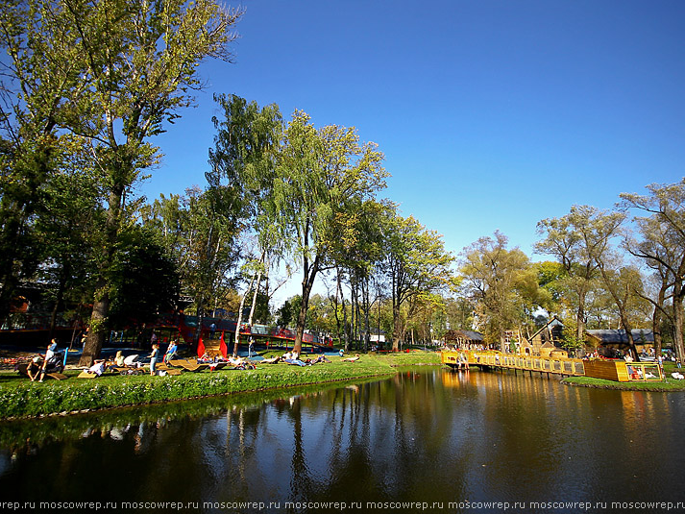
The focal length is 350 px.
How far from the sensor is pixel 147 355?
22.6 m

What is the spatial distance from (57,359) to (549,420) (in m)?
18.8

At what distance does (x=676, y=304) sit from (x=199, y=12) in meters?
43.3

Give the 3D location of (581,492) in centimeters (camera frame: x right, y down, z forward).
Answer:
(486, 478, 712)

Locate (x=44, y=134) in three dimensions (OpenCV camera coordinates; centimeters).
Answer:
(-1501, -615, 1740)

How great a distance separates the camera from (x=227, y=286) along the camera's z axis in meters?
37.4

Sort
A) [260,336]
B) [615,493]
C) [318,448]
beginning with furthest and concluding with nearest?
[260,336] → [318,448] → [615,493]

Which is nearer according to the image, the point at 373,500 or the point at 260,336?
the point at 373,500

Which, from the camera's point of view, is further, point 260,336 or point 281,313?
point 281,313

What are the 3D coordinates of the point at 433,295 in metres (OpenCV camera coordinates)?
(12.17, 5.13, 46.59)

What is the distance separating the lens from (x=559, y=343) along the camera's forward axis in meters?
58.6

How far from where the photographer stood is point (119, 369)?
15.5 m

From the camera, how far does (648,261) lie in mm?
34392

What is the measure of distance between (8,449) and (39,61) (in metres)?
17.3

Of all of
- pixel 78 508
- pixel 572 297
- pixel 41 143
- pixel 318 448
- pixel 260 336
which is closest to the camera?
pixel 78 508

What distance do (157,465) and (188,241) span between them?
34114mm

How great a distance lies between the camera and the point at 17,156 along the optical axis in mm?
16751

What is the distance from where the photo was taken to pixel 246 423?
12.1m

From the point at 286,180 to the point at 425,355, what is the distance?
1112 inches

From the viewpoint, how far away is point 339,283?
4350 cm

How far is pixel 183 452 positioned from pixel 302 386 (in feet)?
44.1

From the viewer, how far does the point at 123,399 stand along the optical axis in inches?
516

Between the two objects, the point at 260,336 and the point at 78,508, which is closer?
the point at 78,508
